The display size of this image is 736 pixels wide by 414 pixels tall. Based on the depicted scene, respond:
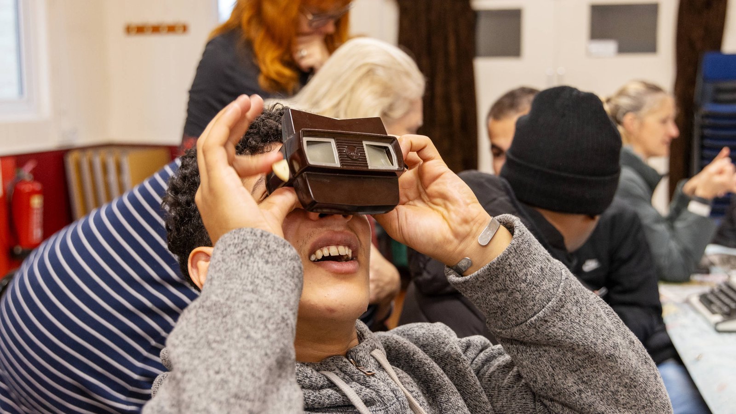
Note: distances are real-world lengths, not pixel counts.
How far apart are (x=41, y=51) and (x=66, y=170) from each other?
71cm

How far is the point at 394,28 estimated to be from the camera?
4.87m

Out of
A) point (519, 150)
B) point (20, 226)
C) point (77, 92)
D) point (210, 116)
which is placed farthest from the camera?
point (77, 92)

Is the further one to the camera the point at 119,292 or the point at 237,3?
the point at 237,3

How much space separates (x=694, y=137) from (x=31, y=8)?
408 cm

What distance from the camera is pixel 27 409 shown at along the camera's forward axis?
1.36 meters

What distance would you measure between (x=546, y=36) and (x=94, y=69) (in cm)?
306

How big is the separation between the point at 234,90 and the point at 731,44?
3.70 metres

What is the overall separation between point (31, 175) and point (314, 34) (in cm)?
233

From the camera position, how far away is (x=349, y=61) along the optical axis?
1.95 meters

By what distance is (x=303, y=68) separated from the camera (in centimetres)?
218

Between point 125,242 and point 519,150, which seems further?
point 519,150

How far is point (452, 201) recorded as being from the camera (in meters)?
1.07

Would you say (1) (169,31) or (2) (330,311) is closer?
(2) (330,311)

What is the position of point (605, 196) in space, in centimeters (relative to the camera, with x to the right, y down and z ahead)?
(55, -3, 156)

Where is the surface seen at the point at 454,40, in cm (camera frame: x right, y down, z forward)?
(60, -117, 470)

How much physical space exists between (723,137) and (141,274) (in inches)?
152

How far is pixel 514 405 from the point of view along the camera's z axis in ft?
3.65

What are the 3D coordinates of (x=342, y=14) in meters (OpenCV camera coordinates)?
(-0.09, -0.64, 2.24)

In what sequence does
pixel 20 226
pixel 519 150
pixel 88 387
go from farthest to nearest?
pixel 20 226, pixel 519 150, pixel 88 387

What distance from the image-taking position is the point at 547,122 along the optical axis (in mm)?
1544

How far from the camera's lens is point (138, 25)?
14.8 ft

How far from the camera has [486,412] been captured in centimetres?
110
